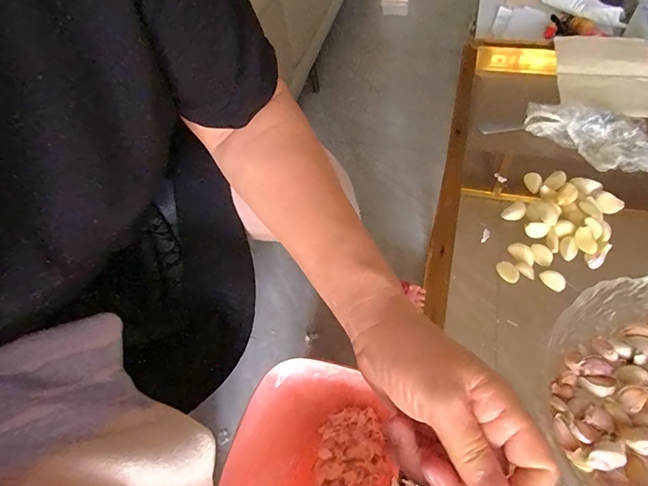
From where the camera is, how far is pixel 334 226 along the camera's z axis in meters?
0.255

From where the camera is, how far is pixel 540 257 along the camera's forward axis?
1.128 ft

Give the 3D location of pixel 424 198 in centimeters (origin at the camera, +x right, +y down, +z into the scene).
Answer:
(26.1, -11.4, 91.2)

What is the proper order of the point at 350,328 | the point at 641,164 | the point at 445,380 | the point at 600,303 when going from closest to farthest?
the point at 445,380
the point at 350,328
the point at 600,303
the point at 641,164

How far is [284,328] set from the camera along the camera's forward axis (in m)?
0.787

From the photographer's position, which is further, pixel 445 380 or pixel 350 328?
pixel 350 328

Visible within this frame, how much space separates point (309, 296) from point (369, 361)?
0.614 m

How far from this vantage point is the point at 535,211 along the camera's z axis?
1.183 ft

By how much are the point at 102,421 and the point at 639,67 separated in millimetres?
745

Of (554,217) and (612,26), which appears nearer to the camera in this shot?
(554,217)

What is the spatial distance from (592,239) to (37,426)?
491 millimetres

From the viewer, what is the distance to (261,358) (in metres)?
0.770

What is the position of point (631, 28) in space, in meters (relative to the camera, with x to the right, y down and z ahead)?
(0.503, -0.351, 0.542)

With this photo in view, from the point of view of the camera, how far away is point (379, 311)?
0.213 m

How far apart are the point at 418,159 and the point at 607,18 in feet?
1.655

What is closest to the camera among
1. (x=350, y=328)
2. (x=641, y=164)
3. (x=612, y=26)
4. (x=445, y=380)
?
(x=445, y=380)

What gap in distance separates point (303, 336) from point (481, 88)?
2.014 feet

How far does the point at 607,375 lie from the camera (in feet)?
0.879

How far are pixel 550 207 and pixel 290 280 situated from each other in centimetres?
59.7

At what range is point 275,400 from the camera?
19.17 inches

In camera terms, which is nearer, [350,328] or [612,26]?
[350,328]

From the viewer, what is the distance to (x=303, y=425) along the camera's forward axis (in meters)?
0.536

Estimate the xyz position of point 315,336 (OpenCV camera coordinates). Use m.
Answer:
(-0.014, 0.193, 0.753)
